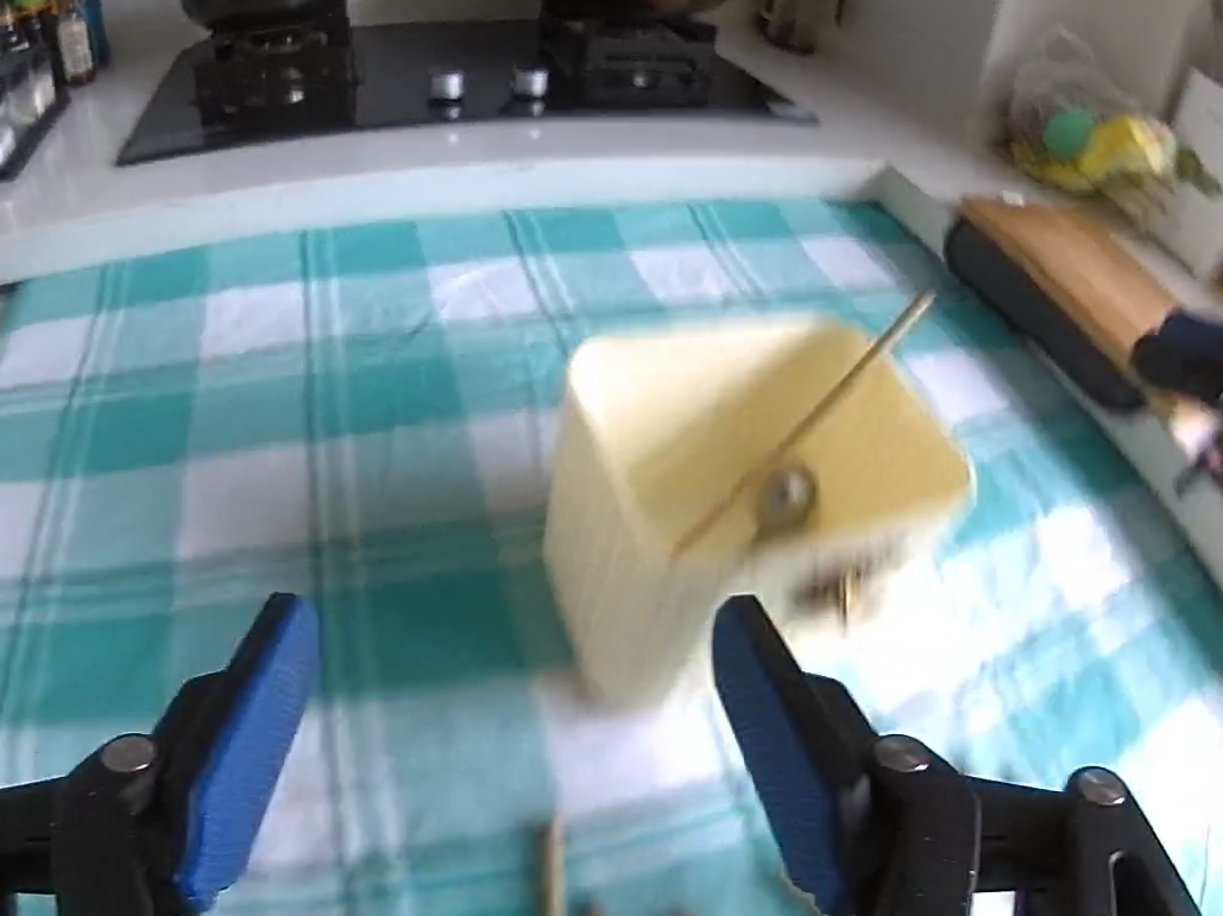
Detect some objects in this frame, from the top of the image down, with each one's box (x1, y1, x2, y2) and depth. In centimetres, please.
- black gas stove: [118, 17, 814, 165]; 69.8 cm
- spice jar: [14, 17, 61, 119]; 68.5 cm
- wooden cutting board: [960, 197, 1180, 373]; 49.1 cm
- cream plastic container: [544, 315, 973, 707]; 34.9 cm

